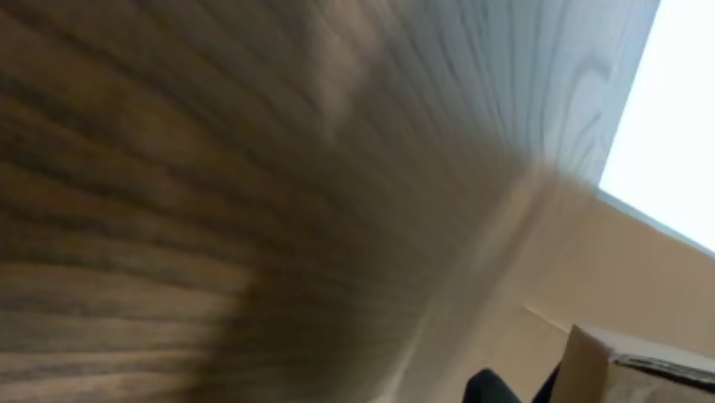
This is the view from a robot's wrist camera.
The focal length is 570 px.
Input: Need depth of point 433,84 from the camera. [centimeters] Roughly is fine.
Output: Around 14 centimeters.
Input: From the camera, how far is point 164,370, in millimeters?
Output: Around 108 millimeters.
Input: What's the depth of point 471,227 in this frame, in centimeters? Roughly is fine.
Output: Around 27 centimeters.
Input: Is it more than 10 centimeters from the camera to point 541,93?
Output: Yes.
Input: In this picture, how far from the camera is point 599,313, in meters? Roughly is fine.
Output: Around 0.87 meters.
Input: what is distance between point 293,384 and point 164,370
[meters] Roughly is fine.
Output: Around 0.07 meters.
